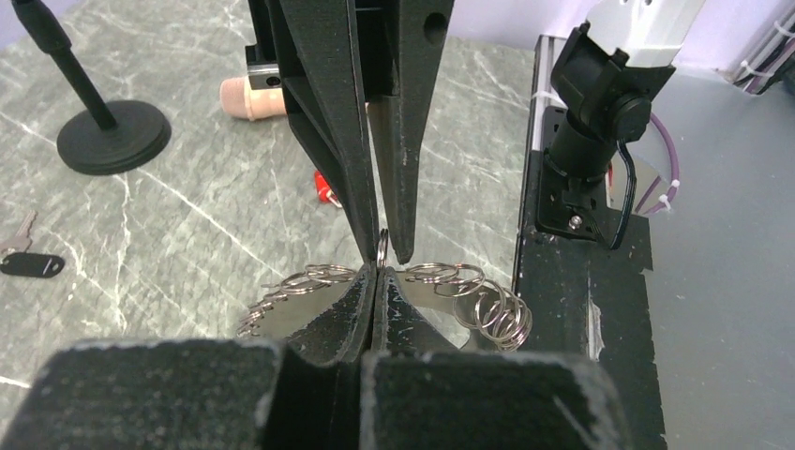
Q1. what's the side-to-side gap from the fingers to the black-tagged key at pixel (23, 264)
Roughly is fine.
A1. Roughly 13 in to the left.

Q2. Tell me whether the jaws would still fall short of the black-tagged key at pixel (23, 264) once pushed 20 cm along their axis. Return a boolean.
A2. False

